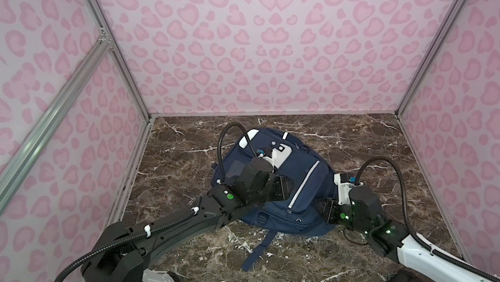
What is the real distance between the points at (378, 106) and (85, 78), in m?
1.18
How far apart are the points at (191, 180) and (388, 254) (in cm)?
69.1
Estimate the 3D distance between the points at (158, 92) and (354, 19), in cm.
84.8
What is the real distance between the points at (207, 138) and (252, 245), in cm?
49.4
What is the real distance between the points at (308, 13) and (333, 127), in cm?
48.8
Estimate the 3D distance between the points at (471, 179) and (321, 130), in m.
0.54
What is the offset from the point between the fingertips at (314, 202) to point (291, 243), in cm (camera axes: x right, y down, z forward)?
-6.9, 13.9, 2.9
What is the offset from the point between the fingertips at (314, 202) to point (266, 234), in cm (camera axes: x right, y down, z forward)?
-14.9, 11.7, 4.7
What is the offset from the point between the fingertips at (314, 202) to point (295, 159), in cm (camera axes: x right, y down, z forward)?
-4.0, -12.2, 15.0
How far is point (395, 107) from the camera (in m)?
1.26
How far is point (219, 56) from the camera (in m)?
1.04
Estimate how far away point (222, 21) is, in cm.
94.3
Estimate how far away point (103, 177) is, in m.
0.96
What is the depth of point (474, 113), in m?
0.86
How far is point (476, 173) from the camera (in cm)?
85.3
